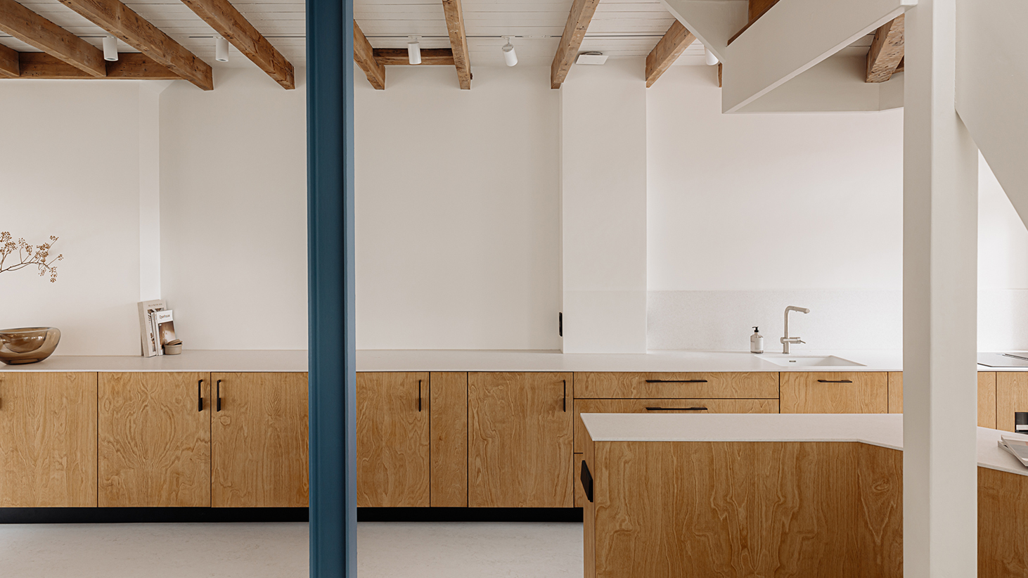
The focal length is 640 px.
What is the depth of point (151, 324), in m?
4.12
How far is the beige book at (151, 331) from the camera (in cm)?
413.5
